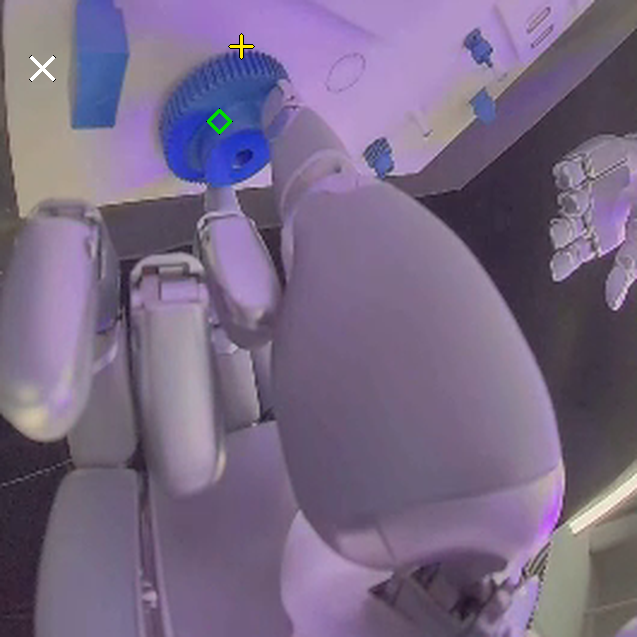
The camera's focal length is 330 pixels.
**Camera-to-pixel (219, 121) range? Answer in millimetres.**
Pixel (219, 121) is at a depth of 106 mm.

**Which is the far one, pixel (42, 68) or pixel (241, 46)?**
Of the two, pixel (42, 68) and pixel (241, 46), the farther is pixel (241, 46).

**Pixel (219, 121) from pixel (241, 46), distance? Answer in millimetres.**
distance from pixel (219, 121) to pixel (241, 46) is roughly 24 mm

